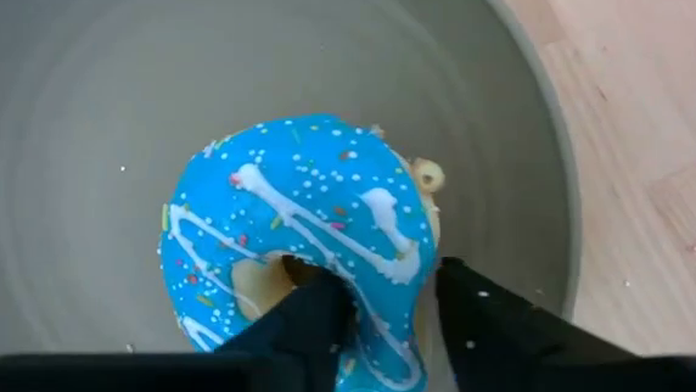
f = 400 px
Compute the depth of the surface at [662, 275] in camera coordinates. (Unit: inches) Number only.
4.8
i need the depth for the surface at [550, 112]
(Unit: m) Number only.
0.115
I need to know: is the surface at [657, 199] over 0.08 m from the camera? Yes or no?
yes
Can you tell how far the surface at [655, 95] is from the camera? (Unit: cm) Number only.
11.5
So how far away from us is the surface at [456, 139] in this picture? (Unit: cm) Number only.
11.5
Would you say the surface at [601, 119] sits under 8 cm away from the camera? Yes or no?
no
